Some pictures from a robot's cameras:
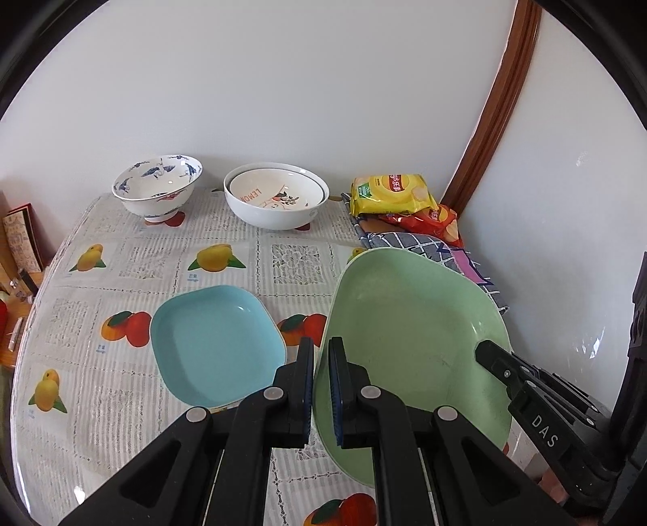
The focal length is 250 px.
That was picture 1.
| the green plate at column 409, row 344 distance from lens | 163 millimeters. |
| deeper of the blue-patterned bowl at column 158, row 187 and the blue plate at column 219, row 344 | The blue-patterned bowl. |
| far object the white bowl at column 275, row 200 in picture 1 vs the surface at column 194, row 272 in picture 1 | The white bowl at column 275, row 200 in picture 1. |
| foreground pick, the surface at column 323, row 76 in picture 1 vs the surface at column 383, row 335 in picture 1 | The surface at column 383, row 335 in picture 1. |
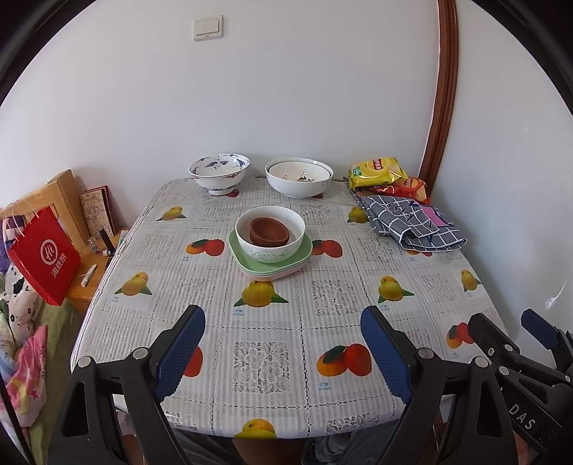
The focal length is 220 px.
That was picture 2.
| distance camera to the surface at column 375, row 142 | 665 millimeters. |
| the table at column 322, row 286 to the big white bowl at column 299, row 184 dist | 279 millimeters. |
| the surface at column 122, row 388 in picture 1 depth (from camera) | 202 millimeters. |
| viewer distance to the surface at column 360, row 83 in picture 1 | 401 millimeters. |
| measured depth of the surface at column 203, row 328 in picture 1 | 274 millimeters. |
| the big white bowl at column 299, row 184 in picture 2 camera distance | 538 millimeters. |
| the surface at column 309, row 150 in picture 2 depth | 681 millimeters. |
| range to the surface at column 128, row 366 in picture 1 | 221 millimeters. |
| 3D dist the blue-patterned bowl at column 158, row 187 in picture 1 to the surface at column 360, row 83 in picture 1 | 481 millimeters. |
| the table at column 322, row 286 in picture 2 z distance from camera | 384 millimeters. |
